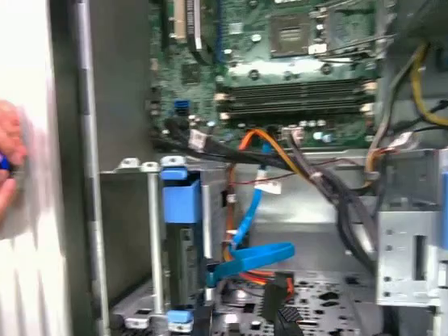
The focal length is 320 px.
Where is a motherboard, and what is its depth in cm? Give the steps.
Location: (280, 66)
Edges: (152, 75), (378, 75)
Size in pixels = 378 - 152 = 226 px
True size ≈ 24.6 cm
Distance = focal length · true size / size in pixels = 320 · 24.6 / 226 = 34.8 cm
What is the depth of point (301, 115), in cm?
33.4
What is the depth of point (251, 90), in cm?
34.4
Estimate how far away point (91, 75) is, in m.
0.227
